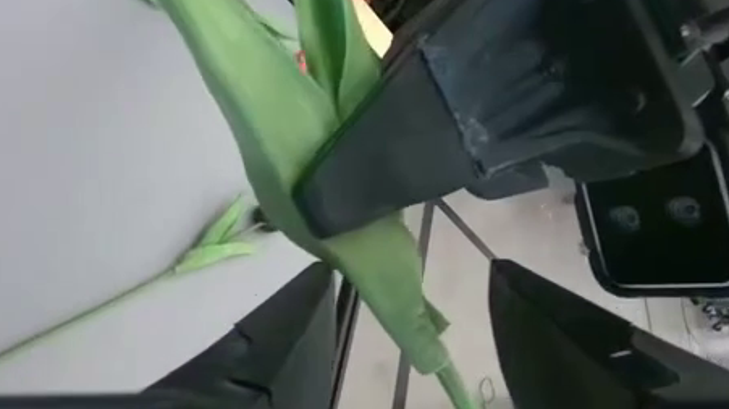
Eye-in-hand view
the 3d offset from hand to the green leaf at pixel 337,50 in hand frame left 15 mm; up 44 mm; forward 14 mm
